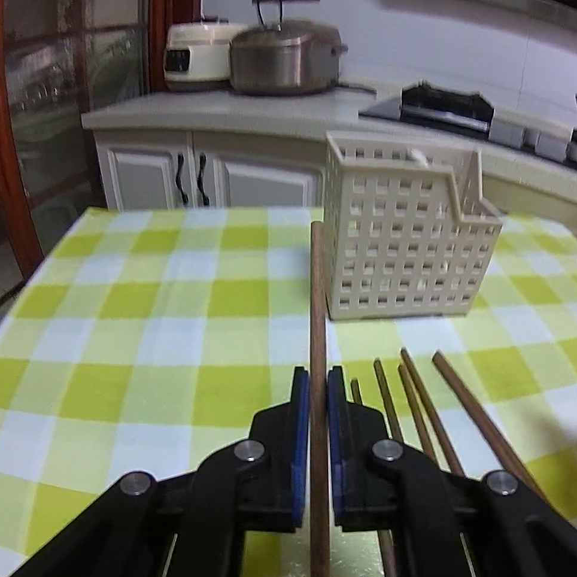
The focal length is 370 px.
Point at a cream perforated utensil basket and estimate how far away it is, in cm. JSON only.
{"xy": [411, 230], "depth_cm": 27.9}
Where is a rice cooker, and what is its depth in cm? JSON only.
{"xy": [199, 47], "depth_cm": 86.4}
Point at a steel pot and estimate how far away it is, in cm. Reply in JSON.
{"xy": [295, 55], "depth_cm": 77.2}
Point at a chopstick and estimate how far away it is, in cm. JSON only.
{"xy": [318, 306], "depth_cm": 16.1}
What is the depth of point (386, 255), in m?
0.29
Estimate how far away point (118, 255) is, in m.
0.40
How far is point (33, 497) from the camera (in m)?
0.16
